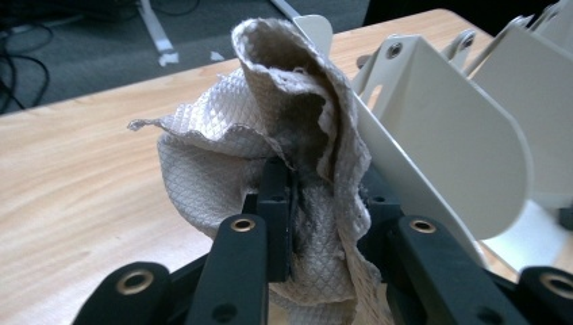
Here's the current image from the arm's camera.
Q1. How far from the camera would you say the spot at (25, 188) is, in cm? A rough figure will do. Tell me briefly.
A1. Somewhere near 24 cm.

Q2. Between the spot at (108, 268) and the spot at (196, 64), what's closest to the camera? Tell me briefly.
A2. Pretty sure it's the spot at (108, 268).

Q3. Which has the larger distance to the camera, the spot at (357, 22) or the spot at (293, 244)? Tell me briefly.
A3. Farther: the spot at (357, 22)

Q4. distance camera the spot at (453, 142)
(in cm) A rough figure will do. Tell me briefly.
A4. Close to 16 cm.

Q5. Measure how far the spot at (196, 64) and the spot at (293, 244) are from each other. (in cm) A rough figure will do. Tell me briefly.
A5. Straight line: 137 cm.

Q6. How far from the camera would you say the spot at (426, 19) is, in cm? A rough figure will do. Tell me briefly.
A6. Depth: 50 cm.

